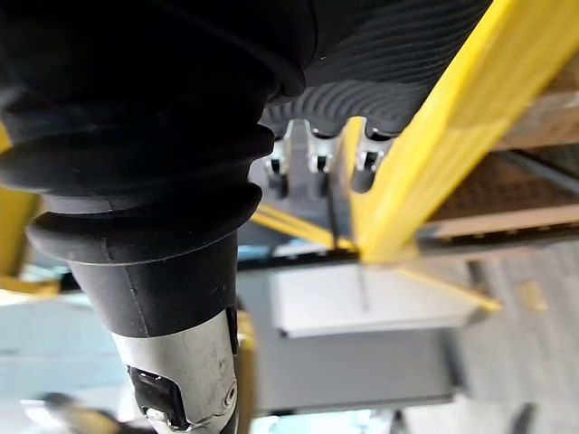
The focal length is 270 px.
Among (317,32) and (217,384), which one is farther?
(217,384)

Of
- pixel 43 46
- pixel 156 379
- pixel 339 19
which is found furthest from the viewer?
pixel 156 379

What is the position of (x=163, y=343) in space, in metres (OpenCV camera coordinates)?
(-0.035, 0.034, 0.081)

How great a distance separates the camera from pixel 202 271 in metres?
0.07

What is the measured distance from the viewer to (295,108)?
3.78 inches

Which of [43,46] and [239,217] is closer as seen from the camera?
[43,46]

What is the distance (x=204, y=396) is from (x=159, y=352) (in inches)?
1.24

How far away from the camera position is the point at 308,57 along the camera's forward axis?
0.07 m

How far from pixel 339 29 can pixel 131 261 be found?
0.07 meters

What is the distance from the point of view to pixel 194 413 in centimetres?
10.3

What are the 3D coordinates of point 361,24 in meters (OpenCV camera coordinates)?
(0.018, -0.047, 0.064)

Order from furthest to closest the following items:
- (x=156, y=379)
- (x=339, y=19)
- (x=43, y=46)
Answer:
(x=156, y=379) > (x=339, y=19) > (x=43, y=46)

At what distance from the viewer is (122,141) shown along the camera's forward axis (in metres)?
0.05

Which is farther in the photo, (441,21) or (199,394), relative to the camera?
(199,394)

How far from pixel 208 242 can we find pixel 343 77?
6.1 centimetres

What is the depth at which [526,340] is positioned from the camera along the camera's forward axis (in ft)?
3.01

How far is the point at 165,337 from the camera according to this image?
0.08 m

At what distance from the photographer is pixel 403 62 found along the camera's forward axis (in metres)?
0.08

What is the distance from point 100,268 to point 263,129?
52mm

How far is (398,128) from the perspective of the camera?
11.8cm

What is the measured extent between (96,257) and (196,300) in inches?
1.18

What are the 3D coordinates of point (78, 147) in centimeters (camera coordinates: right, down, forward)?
(-3.6, -1.4, 4.8)

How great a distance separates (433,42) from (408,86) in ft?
0.06
